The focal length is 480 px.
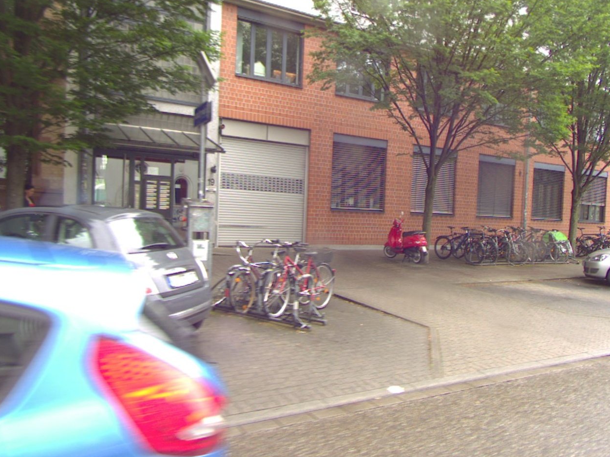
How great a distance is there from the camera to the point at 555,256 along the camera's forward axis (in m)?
17.0

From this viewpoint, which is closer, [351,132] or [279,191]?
[279,191]

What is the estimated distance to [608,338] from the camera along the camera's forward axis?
22.5ft

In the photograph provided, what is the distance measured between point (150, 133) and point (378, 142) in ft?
26.5

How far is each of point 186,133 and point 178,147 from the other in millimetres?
1893

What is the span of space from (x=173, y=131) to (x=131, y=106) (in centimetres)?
507

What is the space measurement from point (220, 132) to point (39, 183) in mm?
5098

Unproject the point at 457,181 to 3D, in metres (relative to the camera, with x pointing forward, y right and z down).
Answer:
(19.55, 6.12, -1.81)

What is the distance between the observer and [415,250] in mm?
13311

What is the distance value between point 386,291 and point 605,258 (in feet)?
22.6

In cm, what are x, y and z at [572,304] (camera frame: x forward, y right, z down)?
(910, 497, 137)

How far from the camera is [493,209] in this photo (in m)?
21.0

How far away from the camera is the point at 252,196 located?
49.4ft

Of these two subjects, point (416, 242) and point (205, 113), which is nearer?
point (205, 113)

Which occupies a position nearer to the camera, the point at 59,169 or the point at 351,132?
the point at 59,169

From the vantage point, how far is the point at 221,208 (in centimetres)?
1453

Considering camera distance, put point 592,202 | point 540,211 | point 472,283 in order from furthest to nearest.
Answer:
point 592,202 > point 540,211 > point 472,283

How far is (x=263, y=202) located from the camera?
15.2m

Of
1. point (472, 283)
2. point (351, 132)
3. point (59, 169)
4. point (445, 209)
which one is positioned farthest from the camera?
point (445, 209)

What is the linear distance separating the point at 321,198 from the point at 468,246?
16.0ft

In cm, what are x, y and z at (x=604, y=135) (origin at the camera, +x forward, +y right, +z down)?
(1532, 935, -279)

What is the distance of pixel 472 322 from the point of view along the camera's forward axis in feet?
23.5

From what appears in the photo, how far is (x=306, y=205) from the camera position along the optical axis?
51.9 feet
